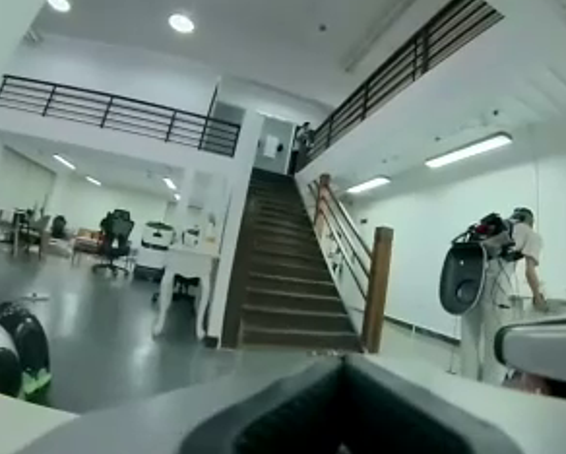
What's the distance from my viewpoint to the point at (138, 144), in cm? Roughly is fine. Write numbers in words.

Five hundred ninety-one centimetres.

does the camera sit more than 800 centimetres from the point at (380, 220)
Return a boolean.

False

From the camera's point of view, how much farther is the point at (400, 344) than the point at (504, 80), in cm? Roughly is fine. Write numbers in words.

One hundred twenty-six centimetres.

Of the point at (216, 357) and the point at (152, 94), which sits deeper in the scene?

The point at (152, 94).

What's the camera depth reading for the point at (175, 107), in cm? Roughly is fine. Write numbers in words.

Six hundred thirty-six centimetres.

In the actual world, the point at (504, 80) is how far from the point at (152, 94), in cm? Roughly is fine. Write numbers in words.

Six hundred seventy-two centimetres.

